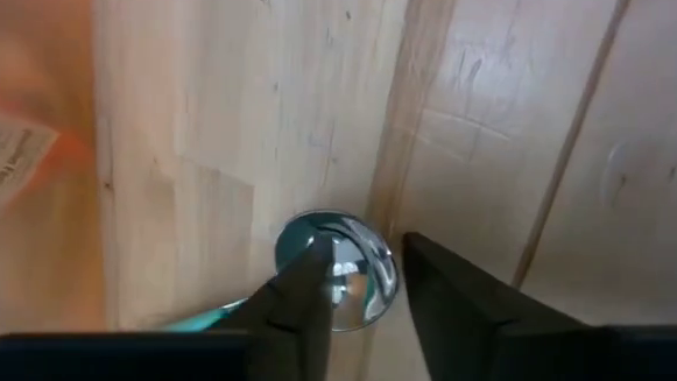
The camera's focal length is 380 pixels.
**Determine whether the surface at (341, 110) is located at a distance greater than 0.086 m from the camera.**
Yes

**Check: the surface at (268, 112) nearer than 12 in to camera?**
Yes

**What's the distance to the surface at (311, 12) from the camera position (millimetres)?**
I'd estimate 112 mm.

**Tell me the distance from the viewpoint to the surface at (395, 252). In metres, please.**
Close to 0.116 m.

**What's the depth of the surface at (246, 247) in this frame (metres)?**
Roughly 0.153 m from the viewpoint.

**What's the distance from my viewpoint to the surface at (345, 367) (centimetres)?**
I'd estimate 14.2 cm.

